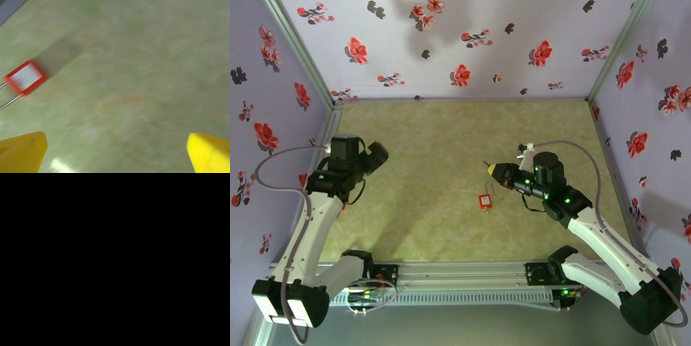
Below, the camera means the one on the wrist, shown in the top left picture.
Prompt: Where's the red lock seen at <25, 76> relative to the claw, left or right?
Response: Left, as far as I can tell.

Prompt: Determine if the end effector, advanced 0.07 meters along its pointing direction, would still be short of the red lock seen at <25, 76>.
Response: Yes.

